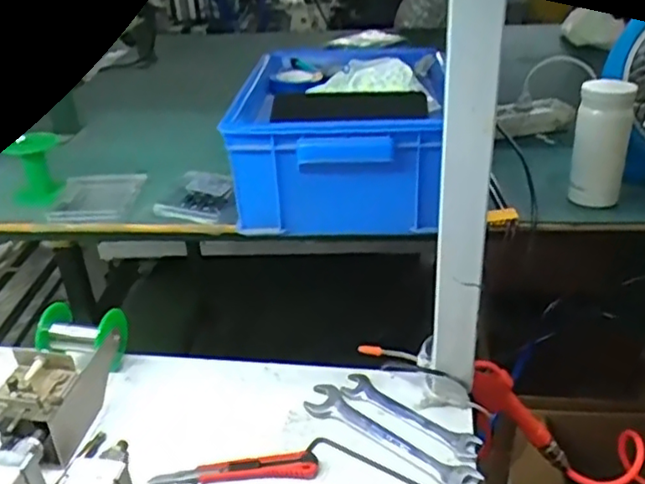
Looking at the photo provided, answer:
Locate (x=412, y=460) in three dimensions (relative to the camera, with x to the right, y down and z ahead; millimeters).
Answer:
(84, 205, 591)

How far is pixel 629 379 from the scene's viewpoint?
1.163 metres

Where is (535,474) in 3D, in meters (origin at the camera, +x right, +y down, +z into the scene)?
(0.367, 0.400, 1.084)

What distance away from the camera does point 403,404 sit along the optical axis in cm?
65.3

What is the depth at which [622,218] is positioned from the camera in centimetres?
69.8

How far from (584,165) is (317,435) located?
0.407 metres

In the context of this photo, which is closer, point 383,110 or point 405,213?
point 405,213

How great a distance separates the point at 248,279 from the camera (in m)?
1.869

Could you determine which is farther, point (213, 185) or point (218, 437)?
point (213, 185)

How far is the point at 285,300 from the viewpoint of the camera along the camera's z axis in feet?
6.104

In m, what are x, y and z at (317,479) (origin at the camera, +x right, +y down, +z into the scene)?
(-0.005, 0.218, 0.578)

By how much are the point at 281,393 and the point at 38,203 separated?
1.237 feet

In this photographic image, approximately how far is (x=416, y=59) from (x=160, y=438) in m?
0.585

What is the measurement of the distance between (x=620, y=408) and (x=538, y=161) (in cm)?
48.1

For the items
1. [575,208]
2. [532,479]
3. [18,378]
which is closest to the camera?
[18,378]

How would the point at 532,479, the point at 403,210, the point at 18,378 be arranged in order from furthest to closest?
the point at 532,479, the point at 403,210, the point at 18,378

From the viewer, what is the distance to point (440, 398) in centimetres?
64.8

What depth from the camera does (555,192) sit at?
2.399 feet

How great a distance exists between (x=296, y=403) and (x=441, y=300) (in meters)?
0.189

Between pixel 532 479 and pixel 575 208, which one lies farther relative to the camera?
pixel 532 479

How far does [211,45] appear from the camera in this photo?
1.835m

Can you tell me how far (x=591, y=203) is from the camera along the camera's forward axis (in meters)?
0.736

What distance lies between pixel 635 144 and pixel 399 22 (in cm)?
93.4
